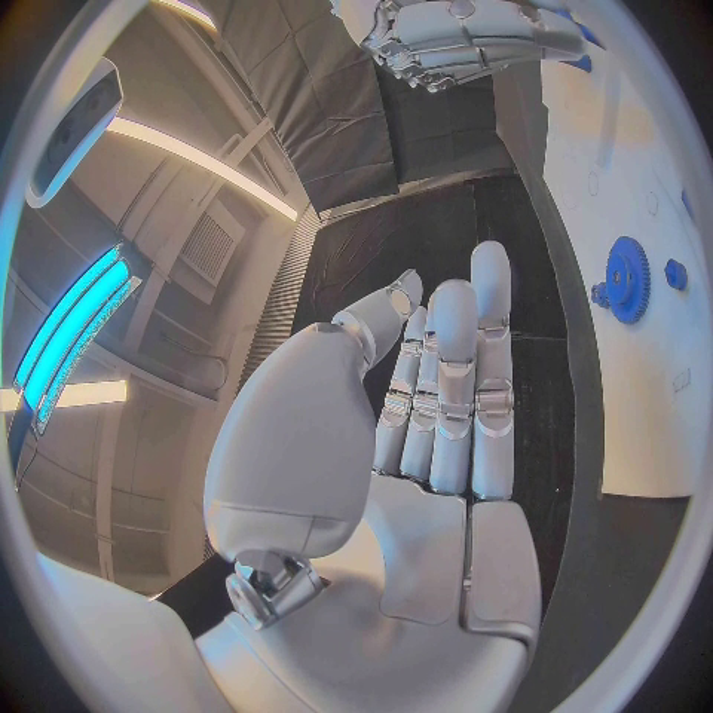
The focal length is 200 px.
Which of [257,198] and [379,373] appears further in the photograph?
[257,198]

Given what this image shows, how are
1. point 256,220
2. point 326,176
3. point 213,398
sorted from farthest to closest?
point 256,220, point 213,398, point 326,176

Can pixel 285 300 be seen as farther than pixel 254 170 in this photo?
No

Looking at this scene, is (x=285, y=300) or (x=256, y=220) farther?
(x=256, y=220)

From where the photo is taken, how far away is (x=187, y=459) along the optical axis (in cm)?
111.1

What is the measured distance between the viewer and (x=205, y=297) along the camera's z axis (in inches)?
50.33

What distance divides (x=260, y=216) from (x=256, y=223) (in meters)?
0.089

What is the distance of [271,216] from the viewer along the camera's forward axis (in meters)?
1.662

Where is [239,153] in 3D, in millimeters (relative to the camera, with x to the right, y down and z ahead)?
(-1043, -1423, 1238)

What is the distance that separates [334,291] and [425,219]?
1.931 ft

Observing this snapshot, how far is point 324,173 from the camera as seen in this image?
1042mm

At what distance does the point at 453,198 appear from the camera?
937 millimetres

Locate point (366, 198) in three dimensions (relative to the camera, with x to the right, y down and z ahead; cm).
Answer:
(3.9, -80.7, 113.1)

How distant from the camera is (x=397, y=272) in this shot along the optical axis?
0.936 m

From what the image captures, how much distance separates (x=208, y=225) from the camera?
124.1cm

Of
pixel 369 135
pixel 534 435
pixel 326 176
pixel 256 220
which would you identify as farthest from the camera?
pixel 256 220

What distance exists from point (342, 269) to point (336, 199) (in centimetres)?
42.9

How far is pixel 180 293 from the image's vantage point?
1137 mm

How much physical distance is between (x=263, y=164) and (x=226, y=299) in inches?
55.94

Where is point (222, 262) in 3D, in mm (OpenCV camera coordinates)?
(-1122, -625, 1359)

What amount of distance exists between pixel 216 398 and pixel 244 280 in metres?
0.801

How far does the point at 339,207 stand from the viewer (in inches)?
50.79

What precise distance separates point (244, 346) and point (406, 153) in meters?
1.591
